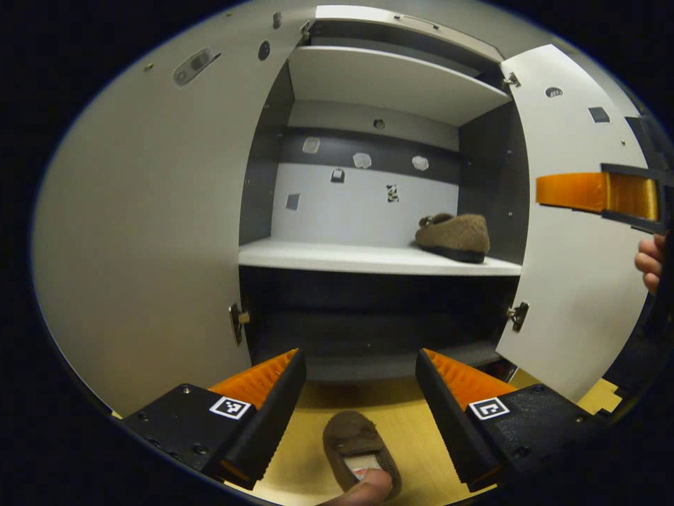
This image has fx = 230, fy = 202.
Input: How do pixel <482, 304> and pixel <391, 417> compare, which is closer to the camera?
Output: pixel <391, 417>
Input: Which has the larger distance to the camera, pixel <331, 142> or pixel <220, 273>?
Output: pixel <331, 142>
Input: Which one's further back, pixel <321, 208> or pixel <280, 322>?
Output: pixel <321, 208>
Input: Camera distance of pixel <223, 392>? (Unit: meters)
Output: 0.084
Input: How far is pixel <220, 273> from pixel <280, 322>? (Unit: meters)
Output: 0.268
